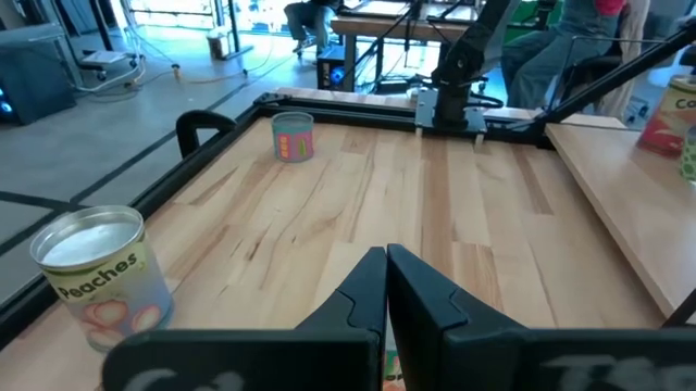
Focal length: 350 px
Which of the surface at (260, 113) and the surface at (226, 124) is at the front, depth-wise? surface at (226, 124)
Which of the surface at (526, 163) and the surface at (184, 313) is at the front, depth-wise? surface at (184, 313)
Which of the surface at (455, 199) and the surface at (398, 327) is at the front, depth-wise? surface at (398, 327)
